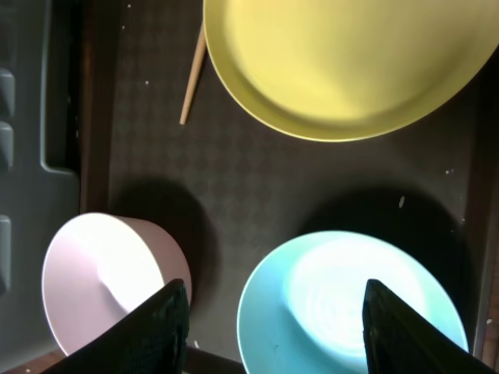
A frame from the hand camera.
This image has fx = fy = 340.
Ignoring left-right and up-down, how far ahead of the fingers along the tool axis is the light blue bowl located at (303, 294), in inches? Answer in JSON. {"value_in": 4.1}
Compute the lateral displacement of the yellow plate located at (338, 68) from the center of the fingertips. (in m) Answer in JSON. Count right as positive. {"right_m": 0.042}
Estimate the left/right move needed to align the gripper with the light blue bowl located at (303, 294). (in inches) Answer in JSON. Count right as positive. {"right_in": 0.8}
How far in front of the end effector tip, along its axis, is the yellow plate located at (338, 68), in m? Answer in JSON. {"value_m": 0.155}
